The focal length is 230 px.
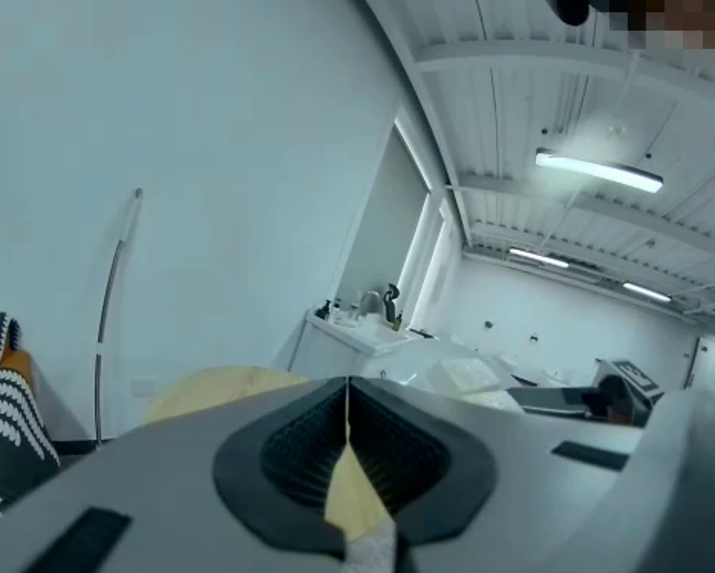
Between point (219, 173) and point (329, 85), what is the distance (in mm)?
791

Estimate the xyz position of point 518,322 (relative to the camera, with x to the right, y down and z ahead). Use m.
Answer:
(3.528, 0.838, 4.539)

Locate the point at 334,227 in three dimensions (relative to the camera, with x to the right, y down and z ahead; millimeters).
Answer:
(-141, -362, 1380)

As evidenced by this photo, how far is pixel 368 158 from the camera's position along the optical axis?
1436 mm

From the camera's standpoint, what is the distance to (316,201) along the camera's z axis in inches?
47.03

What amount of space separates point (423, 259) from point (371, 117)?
2188mm

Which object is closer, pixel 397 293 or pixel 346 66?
pixel 346 66

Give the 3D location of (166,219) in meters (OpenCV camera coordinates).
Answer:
(-0.666, -0.222, 0.639)

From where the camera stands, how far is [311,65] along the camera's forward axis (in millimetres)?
840

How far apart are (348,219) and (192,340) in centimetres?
112.0

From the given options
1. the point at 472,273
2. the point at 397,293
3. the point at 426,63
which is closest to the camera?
the point at 426,63

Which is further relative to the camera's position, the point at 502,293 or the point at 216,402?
the point at 502,293

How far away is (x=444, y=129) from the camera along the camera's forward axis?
79.48 inches

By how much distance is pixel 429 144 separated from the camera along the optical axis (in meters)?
2.191

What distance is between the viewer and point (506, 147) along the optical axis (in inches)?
79.28

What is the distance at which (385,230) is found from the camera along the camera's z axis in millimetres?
2195

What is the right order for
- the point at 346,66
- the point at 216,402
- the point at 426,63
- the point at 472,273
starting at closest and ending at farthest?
the point at 216,402 < the point at 346,66 < the point at 426,63 < the point at 472,273

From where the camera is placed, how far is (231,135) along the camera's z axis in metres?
0.716

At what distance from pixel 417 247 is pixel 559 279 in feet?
12.474

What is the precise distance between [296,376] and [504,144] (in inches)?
110.98

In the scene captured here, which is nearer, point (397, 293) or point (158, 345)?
point (158, 345)

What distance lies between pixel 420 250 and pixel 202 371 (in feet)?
9.395

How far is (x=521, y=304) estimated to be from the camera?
454.4cm
